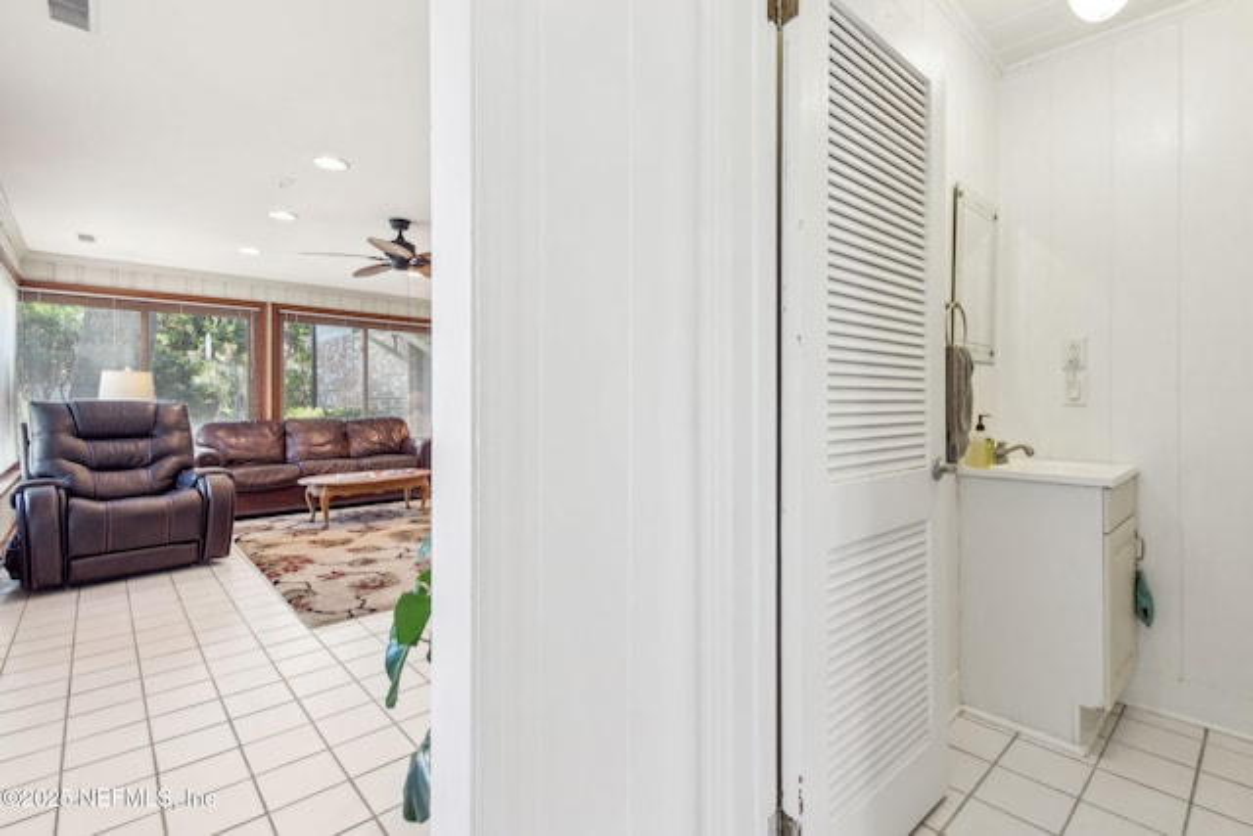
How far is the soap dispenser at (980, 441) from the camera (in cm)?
216.4
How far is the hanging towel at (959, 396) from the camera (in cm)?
193.4
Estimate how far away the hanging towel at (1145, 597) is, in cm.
213.5
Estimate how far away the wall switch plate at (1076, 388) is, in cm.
232.8
